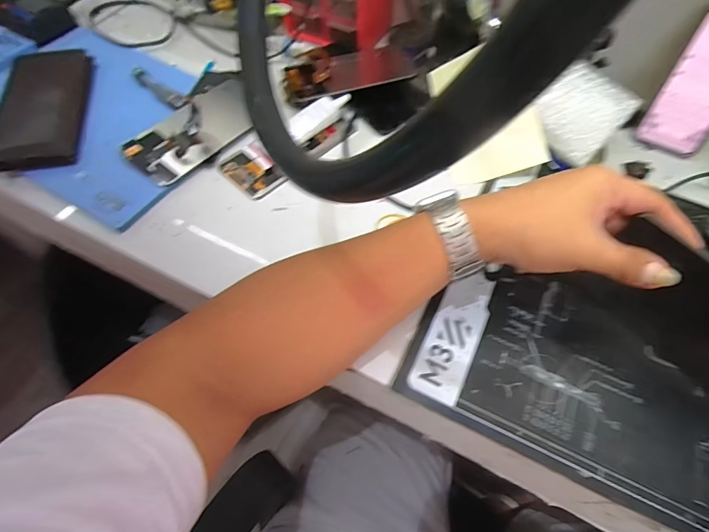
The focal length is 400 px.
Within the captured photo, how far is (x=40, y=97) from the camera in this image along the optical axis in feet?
1.65

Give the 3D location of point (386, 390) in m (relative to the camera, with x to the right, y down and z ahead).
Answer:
(0.028, 0.105, 0.335)

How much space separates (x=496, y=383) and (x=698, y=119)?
40.4cm

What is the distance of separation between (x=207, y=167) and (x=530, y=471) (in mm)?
475

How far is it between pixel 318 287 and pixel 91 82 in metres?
0.46

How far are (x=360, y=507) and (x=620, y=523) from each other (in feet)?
0.91

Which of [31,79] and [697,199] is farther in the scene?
[31,79]

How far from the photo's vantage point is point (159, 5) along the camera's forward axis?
61.4 cm

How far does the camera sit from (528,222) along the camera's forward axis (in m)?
0.28

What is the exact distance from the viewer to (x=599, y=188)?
0.27 m

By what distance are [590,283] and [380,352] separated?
0.709ft

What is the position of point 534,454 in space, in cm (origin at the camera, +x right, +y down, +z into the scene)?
(14.3, 14.9, 30.4)

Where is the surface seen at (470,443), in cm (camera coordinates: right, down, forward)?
(12.0, 18.1, 39.6)

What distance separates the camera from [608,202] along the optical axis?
0.28 metres

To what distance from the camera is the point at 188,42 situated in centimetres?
61.9

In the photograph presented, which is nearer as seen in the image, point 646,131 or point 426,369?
point 426,369

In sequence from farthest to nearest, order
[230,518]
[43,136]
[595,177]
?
[43,136] > [230,518] > [595,177]

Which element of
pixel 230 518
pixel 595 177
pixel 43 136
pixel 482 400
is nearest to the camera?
pixel 595 177

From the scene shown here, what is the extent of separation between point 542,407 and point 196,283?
14.11 inches

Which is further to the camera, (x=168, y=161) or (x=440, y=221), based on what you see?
(x=168, y=161)

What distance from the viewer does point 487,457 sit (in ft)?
1.29

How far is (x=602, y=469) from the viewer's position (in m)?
0.29

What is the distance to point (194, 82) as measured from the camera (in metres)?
0.54
